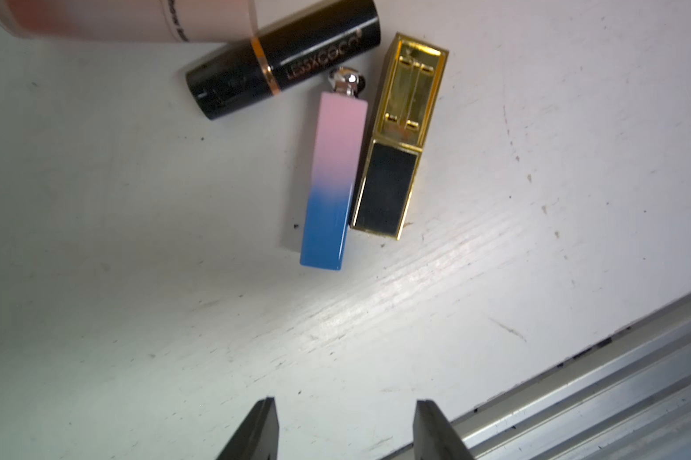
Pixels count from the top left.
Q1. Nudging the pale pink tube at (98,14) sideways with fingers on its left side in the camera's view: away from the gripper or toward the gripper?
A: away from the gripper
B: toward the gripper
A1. B

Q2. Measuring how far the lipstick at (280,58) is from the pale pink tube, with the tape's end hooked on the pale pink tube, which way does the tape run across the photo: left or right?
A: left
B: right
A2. B

